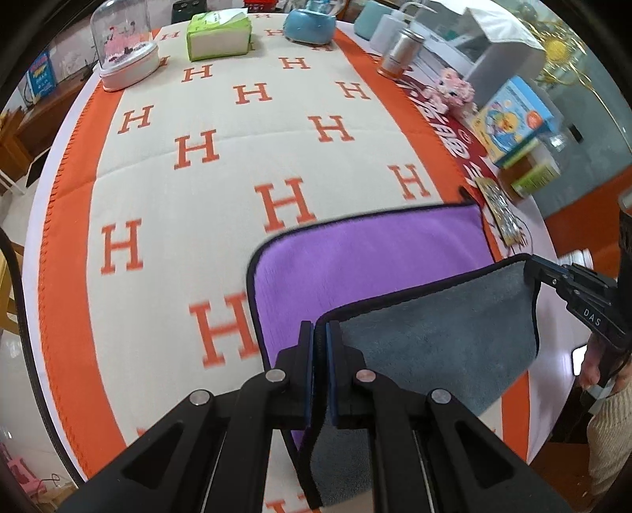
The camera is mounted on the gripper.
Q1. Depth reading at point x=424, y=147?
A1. 280 mm

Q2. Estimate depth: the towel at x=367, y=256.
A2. 198 mm

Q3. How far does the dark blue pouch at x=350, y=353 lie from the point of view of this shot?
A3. I'd need a view that shows the dark blue pouch, and this one doesn't.

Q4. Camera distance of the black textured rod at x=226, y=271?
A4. I don't see a black textured rod.

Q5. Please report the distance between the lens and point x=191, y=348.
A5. 151 mm

